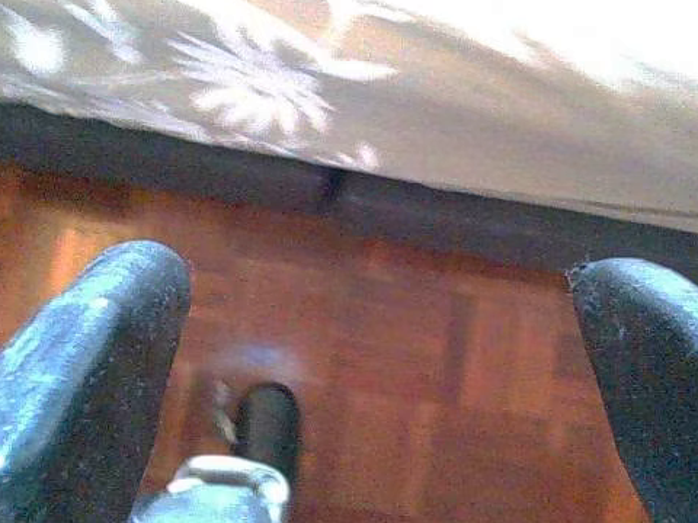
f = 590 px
1. Taking depth into account, what's the distance between the point at (279, 392) and the point at (633, 311), in cm?
60.6
2. Taking depth into account, what's the distance between the point at (498, 451) and the point at (553, 180), in cm?
44.6
3. Taking depth into account, what's the distance between the point at (237, 330) and the point at (103, 394), in cm?
61.8
4. The point at (237, 330) — depth, in cm?
67.5
5. The point at (279, 392) — depth, in cm?
66.1
6. For this image, determine the depth of the point at (553, 180). Measure in cm.
34.4
7. For this image, determine the depth of the point at (103, 394). Measure in cm.
6.8
8. What is the distance between the camera and the point at (633, 311), in cm?
8.3
